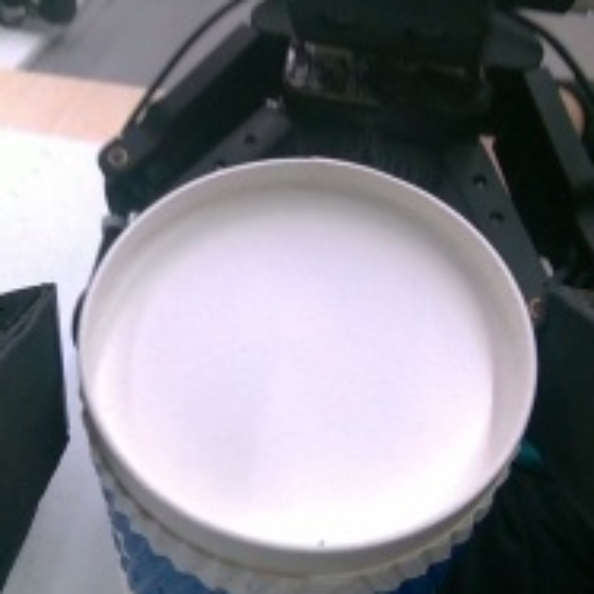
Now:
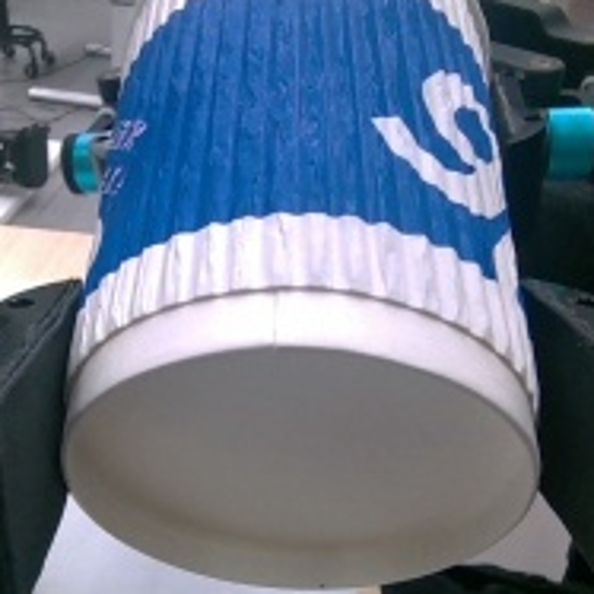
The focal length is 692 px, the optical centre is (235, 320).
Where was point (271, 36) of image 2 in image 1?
out of view
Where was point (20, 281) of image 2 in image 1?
[29, 136]
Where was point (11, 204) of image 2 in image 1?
[35, 44]
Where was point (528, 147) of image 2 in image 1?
moved
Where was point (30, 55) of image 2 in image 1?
out of view
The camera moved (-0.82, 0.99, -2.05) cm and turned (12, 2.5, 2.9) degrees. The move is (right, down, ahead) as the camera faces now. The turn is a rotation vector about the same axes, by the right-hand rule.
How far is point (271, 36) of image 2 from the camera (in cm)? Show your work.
Match in image 1: out of view, so can't triangulate
Depth: about 10.6 cm
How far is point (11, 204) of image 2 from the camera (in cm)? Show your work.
Match in image 1: (35, 44)
Lens distortion: small
Corrected for the turn = (35, 44) rotated by (-12, -2.5, -2.9) degrees = (5, 209)
Parallax in x = 5 - 11 = -6 px, too small to triangulate
Depth: about 193.1 cm
